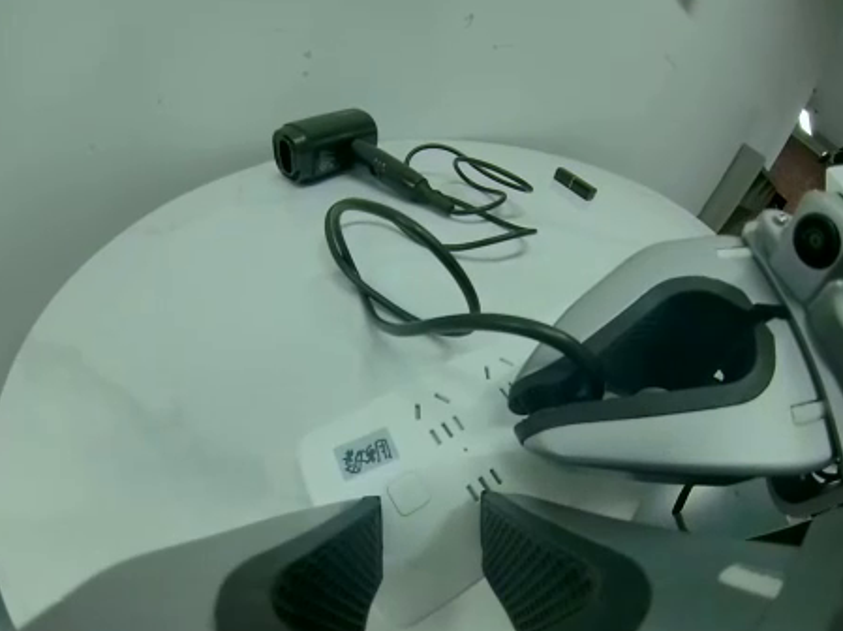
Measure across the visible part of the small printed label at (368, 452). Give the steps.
Actual span ≈ 2.6 cm
Edge pixels: (339, 464), (393, 443)
Span in the image = √((393 - 339)² + (464 - 443)²) = 58 px
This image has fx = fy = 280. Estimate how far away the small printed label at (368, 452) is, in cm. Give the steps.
Depth = focal length × actual span / span in the image = 280 × 2.6 / 58 = 12.6 cm
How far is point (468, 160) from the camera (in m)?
0.30
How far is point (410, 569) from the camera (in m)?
0.10
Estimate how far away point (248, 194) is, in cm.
27.8
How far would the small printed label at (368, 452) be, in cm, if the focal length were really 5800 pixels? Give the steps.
Depth = focal length × actual span / span in the image = 5800 × 2.6 / 58 = 260.0 cm
